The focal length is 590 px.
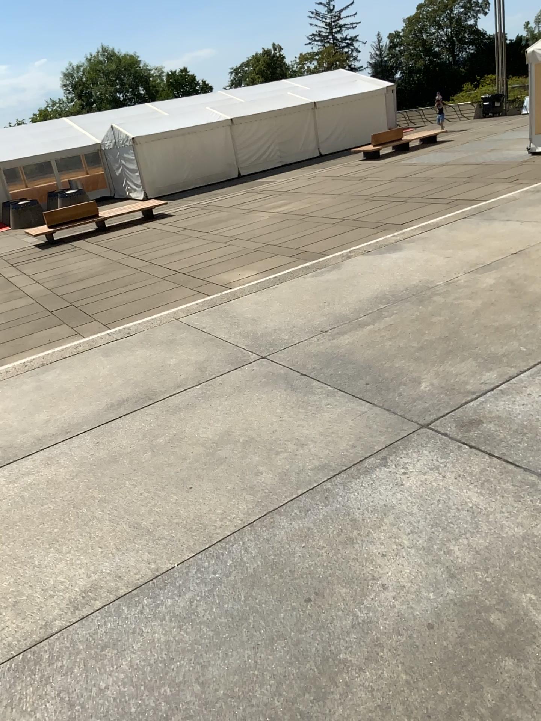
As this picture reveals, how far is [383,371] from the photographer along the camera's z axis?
10.6 ft

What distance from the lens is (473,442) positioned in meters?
2.50

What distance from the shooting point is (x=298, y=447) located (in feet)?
8.95

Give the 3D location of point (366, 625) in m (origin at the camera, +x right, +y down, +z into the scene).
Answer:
(0.28, 0.80, 1.74)

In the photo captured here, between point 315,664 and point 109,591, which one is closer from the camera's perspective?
point 315,664

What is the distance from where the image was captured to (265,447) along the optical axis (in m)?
2.79

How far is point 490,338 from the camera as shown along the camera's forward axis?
133 inches

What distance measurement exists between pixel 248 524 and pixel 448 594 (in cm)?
80

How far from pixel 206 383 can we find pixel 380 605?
2.05 metres

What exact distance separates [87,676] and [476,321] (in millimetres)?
2837

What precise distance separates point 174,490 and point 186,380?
4.01 ft

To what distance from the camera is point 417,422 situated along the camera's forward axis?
273 cm

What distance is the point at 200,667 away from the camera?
1.71 m

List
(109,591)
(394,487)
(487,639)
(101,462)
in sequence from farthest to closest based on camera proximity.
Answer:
(101,462)
(394,487)
(109,591)
(487,639)

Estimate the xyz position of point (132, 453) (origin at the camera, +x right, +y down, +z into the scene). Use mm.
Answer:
(-682, 503, 2965)

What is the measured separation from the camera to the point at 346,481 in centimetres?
243

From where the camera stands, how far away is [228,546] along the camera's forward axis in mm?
2180

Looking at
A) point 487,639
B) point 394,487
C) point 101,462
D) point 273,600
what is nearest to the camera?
point 487,639

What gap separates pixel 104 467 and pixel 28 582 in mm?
743

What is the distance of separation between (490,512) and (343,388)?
119 centimetres

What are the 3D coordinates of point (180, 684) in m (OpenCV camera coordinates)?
(-0.25, 0.93, 1.66)

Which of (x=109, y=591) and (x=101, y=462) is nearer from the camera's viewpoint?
(x=109, y=591)

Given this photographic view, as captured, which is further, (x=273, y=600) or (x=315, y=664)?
(x=273, y=600)
